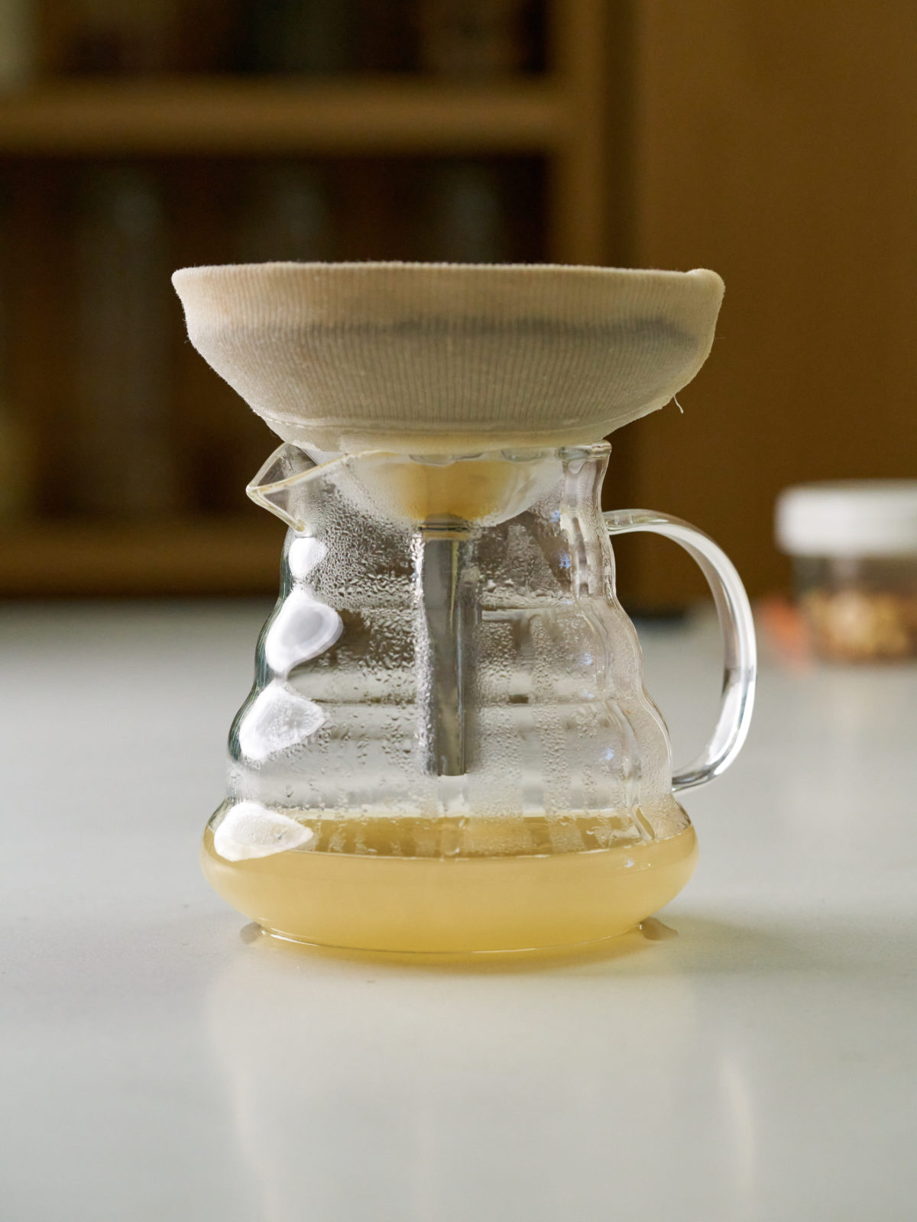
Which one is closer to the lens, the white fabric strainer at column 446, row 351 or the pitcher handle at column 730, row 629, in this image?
white fabric strainer
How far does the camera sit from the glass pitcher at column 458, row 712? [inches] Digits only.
24.3
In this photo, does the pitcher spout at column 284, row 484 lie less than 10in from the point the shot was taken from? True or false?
False
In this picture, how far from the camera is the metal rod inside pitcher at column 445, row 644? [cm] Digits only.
62.0
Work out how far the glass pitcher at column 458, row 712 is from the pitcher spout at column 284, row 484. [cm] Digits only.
7.2
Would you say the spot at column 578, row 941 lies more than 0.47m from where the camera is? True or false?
True
